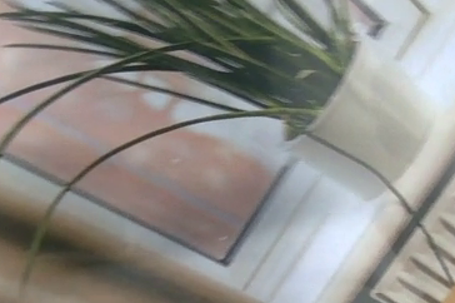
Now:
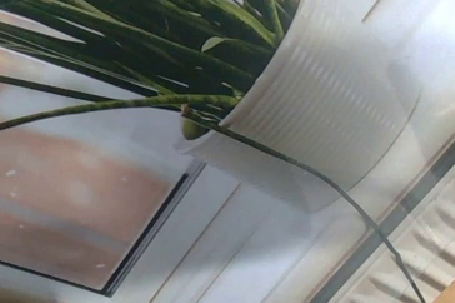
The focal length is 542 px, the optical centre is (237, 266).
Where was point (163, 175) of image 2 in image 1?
[269, 167]
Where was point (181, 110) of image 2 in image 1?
[283, 119]
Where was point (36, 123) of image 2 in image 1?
[195, 125]
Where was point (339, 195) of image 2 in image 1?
[386, 187]
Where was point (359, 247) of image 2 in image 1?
[402, 230]
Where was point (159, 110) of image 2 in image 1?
[270, 119]
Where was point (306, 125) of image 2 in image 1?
[363, 131]
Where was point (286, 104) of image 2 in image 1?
[350, 116]
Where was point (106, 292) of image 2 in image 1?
[225, 262]
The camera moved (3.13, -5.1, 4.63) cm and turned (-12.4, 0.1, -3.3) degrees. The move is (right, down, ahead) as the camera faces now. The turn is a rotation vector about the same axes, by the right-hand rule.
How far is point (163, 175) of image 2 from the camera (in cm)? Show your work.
In image 1: (269, 167)
Lens distortion: small
With the camera's turn undone = (269, 167) rotated by (12.4, -0.1, 3.3) degrees = (280, 41)
Disparity in y = 41 − 175 = -134 px
Pixels from centre = 41 − 266 = -225 px
Depth = (focal length × move down − pixels from centre × move ahead) ÷ disparity = (542 × (-5.1) − (-225) × 4.63) ÷ (-134) = (-2764.2 − (-1041.75)) ÷ (-134) = -1722.45 ÷ (-134) = 12.9 cm
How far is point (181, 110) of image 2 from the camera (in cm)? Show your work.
In image 1: (283, 119)
Lens distortion: small
With the camera's turn undone = (283, 119) rotated by (12.4, -0.1, 3.3) degrees = (299, -14)
Disparity in y = -14 − 110 = -124 px
Pixels from centre = -14 − 266 = -280 px
Depth = (focal length × move down − pixels from centre × move ahead) ÷ disparity = (542 × (-5.1) − (-280) × 4.63) ÷ (-124) = (-2764.2 − (-1296.4)) ÷ (-124) = -1467.8 ÷ (-124) = 11.8 cm
